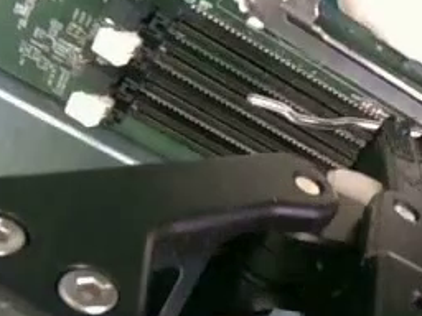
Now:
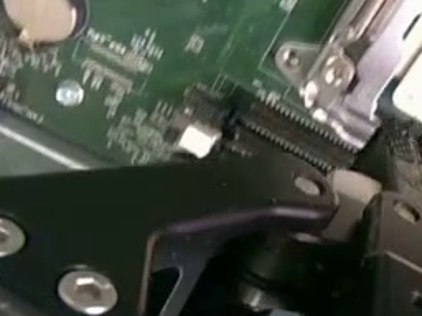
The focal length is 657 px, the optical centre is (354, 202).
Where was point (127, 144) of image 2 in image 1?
[42, 61]
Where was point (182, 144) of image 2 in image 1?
[94, 48]
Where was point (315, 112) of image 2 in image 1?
[250, 20]
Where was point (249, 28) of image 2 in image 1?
out of view
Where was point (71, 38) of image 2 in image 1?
out of view
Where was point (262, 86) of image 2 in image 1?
out of view
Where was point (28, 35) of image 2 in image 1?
out of view
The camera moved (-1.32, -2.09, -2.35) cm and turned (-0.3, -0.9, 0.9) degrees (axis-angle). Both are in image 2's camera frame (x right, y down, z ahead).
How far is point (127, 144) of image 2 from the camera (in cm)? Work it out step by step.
Same point in image 1: (42, 61)
Lens distortion: small
Corrected for the turn = (42, 61) rotated by (0.3, 0.9, -0.9) degrees = (52, 63)
Shift in y = 63 - 144 = -81 px
Pixels from centre = 63 - 202 = -139 px
Depth = (focal length * move down - pixels from centre * move ahead) / shift = (657 * (-2.09) - (-139) * (-2.35)) / (-81) = (-1373.13 - 326.65) / (-81) = -1699.78 / (-81) = 21.0 cm
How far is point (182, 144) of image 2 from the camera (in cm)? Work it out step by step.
Same point in image 1: (94, 48)
Lens distortion: small
Corrected for the turn = (94, 48) rotated by (0.3, 0.9, -0.9) degrees = (103, 49)
Shift in y = 49 - 144 = -95 px
Pixels from centre = 49 - 202 = -153 px
Depth = (focal length * move down - pixels from centre * move ahead) / shift = (657 * (-2.09) - (-153) * (-2.35)) / (-95) = (-1373.13 - 359.55) / (-95) = -1732.68 / (-95) = 18.2 cm
